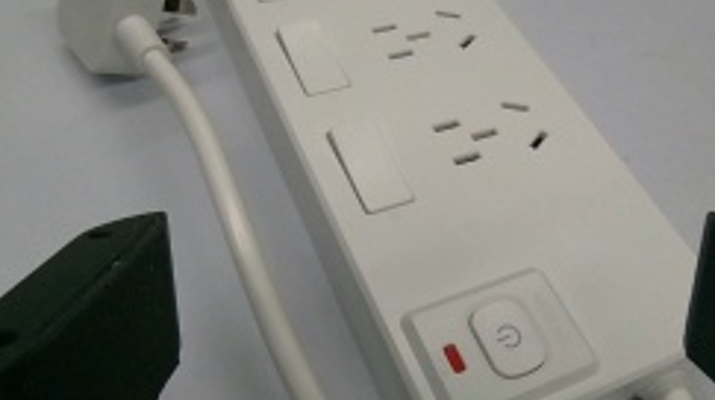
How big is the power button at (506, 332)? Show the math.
Real span ≈ 1.8 cm
Edges: (491, 302), (527, 373)
Span in the image = √((527 − 491)² + (373 − 302)²) = 80 px
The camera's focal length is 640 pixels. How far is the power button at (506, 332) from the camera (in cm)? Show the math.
Distance = focal length × real span / span in the image = 640 × 1.8 / 80 = 14.4 cm
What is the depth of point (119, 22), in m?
0.190
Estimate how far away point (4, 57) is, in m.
0.212
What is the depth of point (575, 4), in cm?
25.8
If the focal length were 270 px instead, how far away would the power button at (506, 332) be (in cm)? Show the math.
Distance = focal length × real span / span in the image = 270 × 1.8 / 80 = 6.1 cm
